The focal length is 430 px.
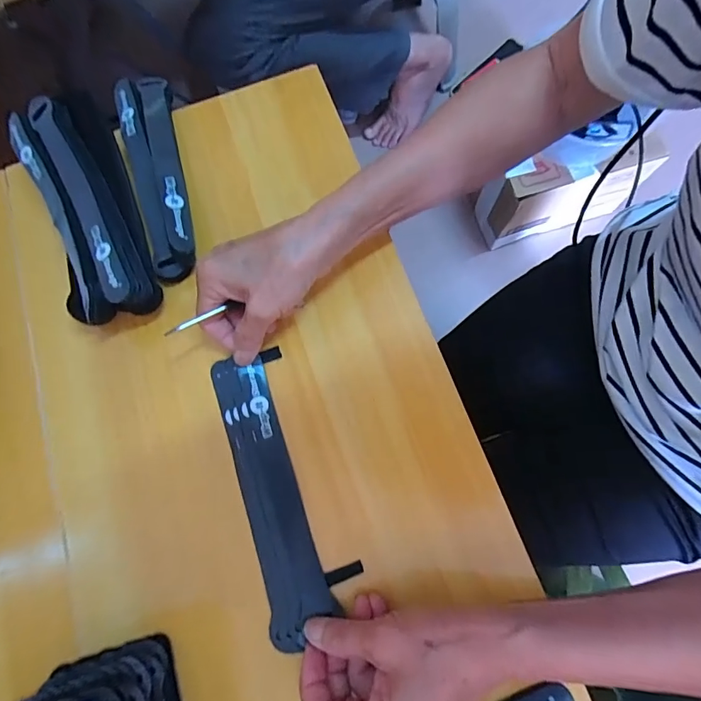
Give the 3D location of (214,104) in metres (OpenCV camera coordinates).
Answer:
(-0.123, -0.221, 0.383)

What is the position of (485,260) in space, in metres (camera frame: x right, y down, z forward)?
(0.278, -0.186, 0.878)

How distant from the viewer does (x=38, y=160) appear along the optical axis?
33.4 cm

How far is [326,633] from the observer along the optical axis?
0.254 meters

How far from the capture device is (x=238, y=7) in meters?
0.635

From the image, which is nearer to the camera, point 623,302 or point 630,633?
point 630,633

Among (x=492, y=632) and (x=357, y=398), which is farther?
(x=357, y=398)

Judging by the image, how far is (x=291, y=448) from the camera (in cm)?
31.5

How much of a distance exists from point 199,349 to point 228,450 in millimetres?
82

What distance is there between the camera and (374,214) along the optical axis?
0.930 feet

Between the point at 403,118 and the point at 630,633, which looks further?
the point at 403,118

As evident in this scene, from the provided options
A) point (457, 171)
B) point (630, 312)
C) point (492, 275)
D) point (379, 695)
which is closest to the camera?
point (379, 695)

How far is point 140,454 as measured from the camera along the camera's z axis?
30.6 cm

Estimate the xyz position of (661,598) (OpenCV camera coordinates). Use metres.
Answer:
(0.175, 0.140, 0.241)

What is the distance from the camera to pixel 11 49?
845 mm

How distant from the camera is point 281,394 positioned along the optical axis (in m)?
0.322

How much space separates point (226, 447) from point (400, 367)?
5.57 inches

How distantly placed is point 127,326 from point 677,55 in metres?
0.398

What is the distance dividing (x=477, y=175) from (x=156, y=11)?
944 millimetres

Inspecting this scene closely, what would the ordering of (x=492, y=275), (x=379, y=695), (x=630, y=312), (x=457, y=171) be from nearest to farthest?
(x=379, y=695)
(x=457, y=171)
(x=630, y=312)
(x=492, y=275)

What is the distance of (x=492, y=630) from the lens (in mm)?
225

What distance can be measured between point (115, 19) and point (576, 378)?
3.582 ft

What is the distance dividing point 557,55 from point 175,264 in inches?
12.06
